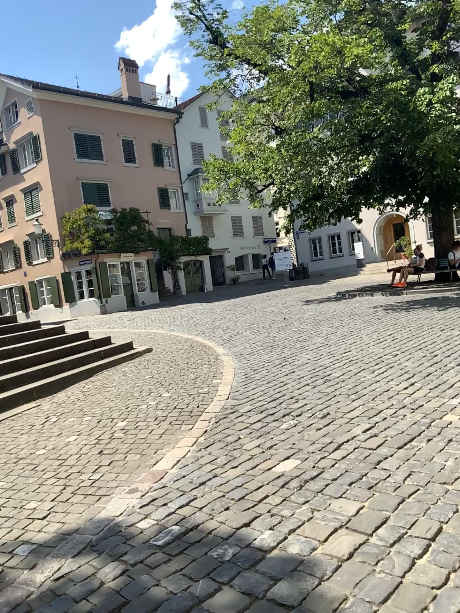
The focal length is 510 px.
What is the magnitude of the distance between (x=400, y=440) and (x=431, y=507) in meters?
0.93

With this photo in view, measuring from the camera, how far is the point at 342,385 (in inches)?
197

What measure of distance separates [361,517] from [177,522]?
980mm

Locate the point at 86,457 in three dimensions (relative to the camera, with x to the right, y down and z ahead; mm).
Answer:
(-1118, 1180, 3945)

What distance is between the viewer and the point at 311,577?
2.14 meters

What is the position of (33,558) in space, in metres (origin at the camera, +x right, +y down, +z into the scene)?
(-1.01, 1.30, 2.62)

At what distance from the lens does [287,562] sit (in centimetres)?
226

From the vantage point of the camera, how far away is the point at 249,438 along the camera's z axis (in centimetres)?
394

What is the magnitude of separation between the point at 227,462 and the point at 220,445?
14.2 inches

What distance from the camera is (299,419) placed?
420 centimetres

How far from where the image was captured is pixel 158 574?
2.30m

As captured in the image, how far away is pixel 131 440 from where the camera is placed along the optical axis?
4.22 meters

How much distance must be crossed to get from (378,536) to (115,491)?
5.72 ft

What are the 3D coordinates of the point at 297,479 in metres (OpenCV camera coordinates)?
(0.40, 1.06, 3.10)

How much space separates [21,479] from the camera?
142 inches

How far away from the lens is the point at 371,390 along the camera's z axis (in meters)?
4.71
